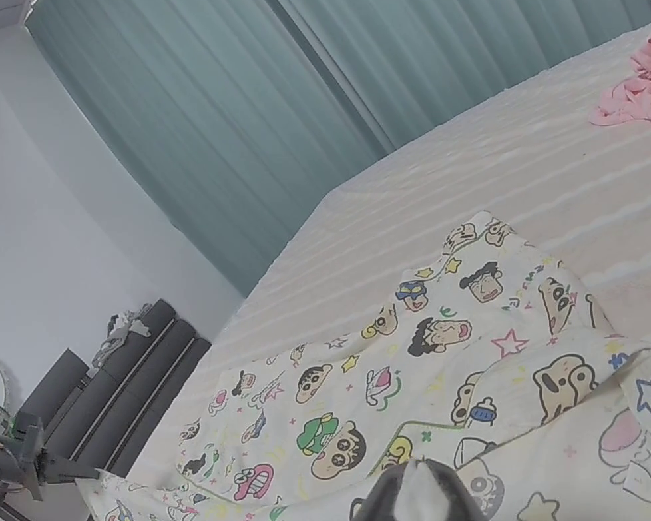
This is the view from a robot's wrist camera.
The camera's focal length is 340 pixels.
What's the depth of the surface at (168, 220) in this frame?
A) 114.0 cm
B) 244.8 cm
B)
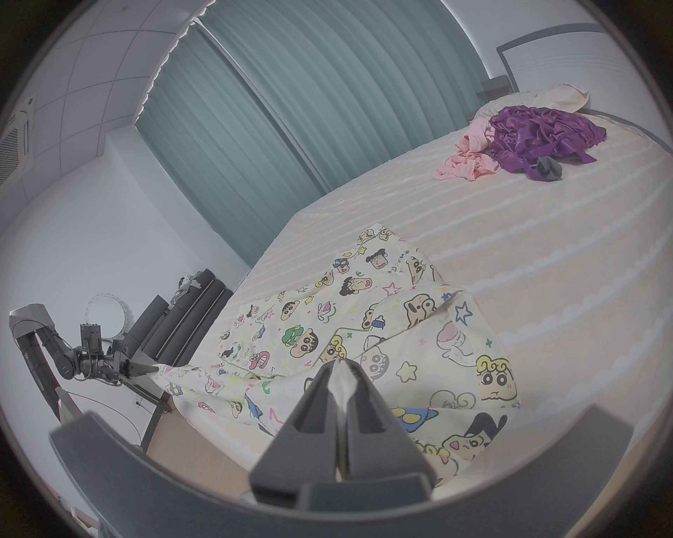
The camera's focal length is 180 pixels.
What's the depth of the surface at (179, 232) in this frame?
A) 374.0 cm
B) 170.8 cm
B)
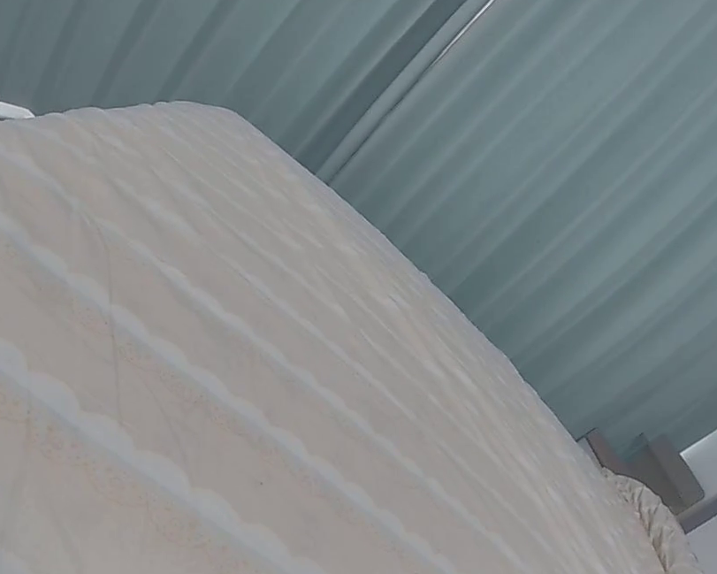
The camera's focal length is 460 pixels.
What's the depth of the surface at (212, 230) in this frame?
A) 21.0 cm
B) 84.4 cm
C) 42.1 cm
C)
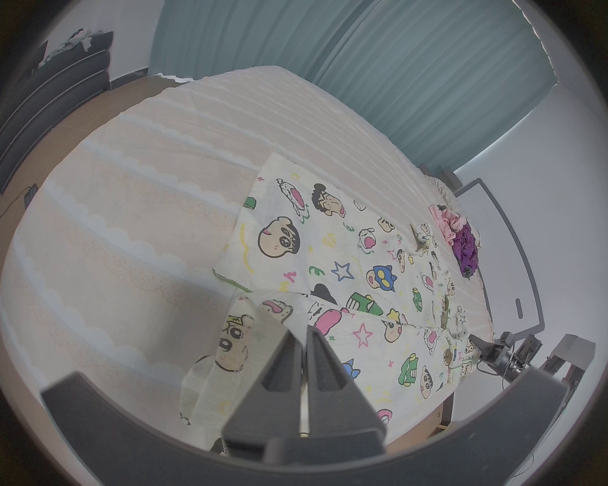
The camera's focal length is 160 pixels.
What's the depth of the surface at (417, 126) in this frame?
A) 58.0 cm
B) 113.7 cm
B)
